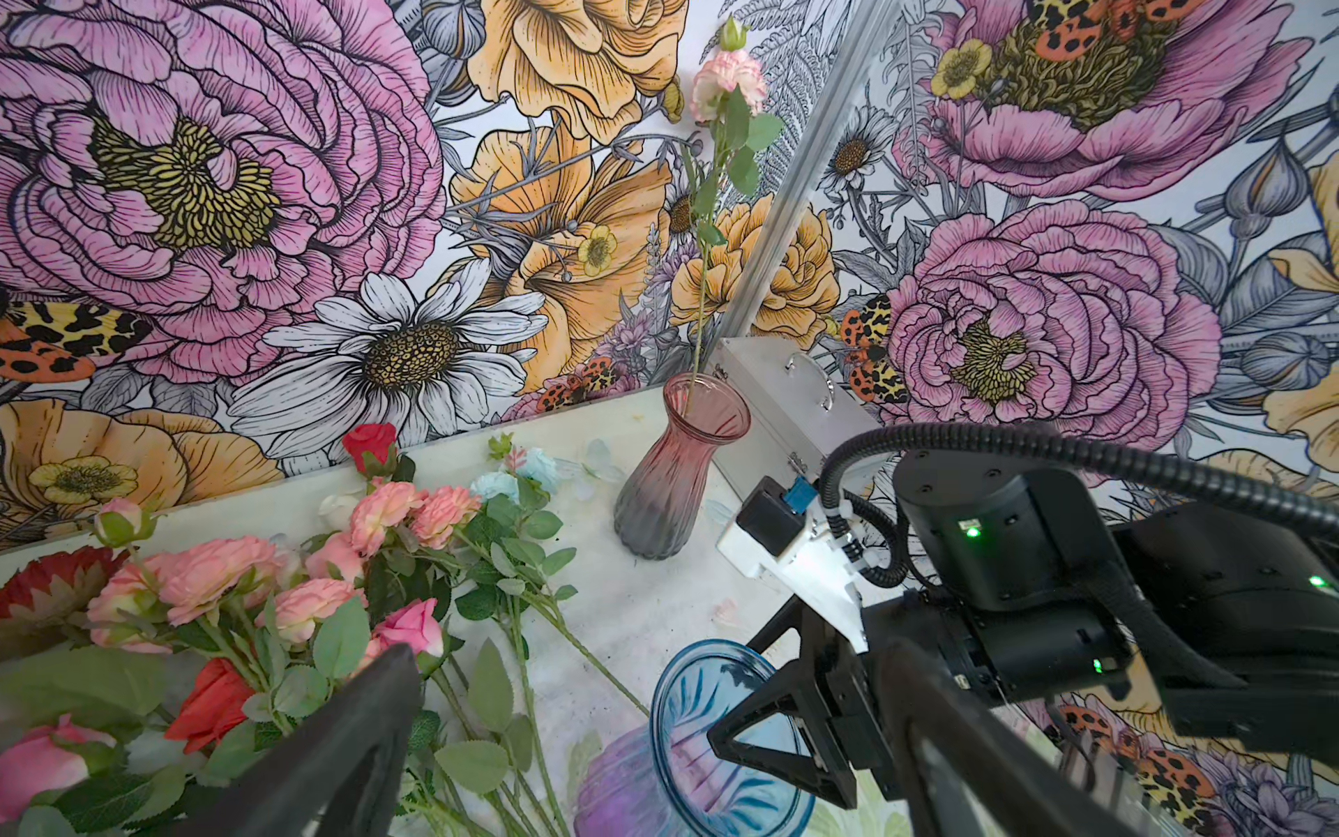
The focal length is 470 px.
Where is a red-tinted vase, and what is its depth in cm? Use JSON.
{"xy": [657, 503], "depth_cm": 54.8}
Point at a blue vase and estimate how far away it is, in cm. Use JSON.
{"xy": [694, 794], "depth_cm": 27.9}
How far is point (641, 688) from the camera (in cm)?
48.4
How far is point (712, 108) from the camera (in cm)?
49.3
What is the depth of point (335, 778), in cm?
6.9
